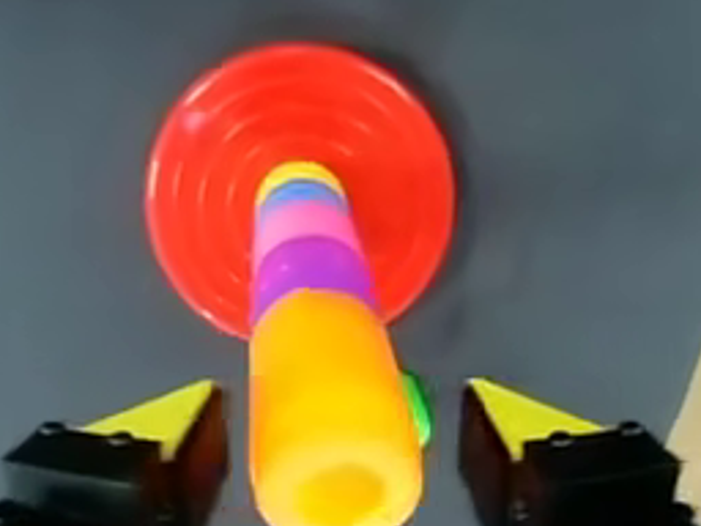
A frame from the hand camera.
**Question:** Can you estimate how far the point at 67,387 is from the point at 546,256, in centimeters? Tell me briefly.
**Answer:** The point at 67,387 lies at a distance from the point at 546,256 of about 32 cm.

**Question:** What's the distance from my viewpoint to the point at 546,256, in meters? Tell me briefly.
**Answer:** From where the picture was taken, the point at 546,256 is about 0.36 m away.

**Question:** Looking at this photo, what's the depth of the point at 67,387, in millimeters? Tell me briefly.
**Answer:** The point at 67,387 sits 349 mm from the camera.

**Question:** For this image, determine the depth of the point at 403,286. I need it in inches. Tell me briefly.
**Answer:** The estimated depth of the point at 403,286 from the camera is 13 in.

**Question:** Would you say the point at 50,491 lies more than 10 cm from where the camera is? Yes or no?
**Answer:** no

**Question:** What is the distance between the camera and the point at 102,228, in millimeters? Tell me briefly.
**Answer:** The distance from the camera to the point at 102,228 is 322 mm.

